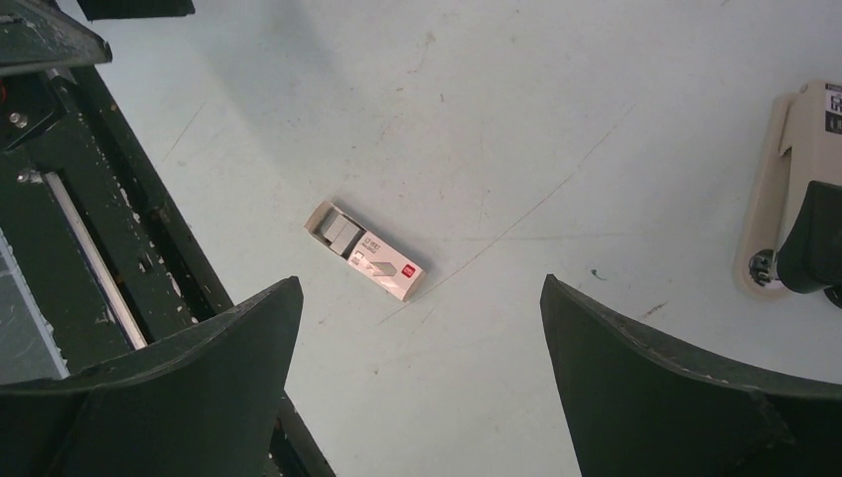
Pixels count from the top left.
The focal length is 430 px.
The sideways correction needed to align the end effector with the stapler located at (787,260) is 9 inches to the right.
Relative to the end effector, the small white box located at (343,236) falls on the left.
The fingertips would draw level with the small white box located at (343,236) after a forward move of 5 inches.
